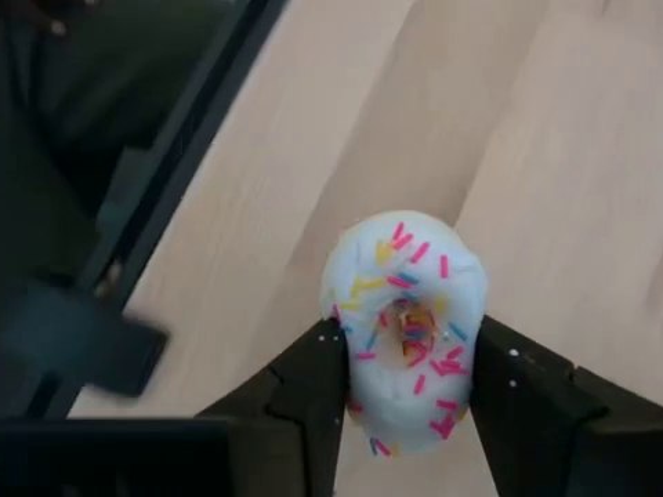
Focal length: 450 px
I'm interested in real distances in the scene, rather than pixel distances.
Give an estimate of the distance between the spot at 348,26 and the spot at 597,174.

102 mm

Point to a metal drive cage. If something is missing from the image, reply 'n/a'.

n/a

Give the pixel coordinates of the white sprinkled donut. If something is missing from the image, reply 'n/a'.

404,327

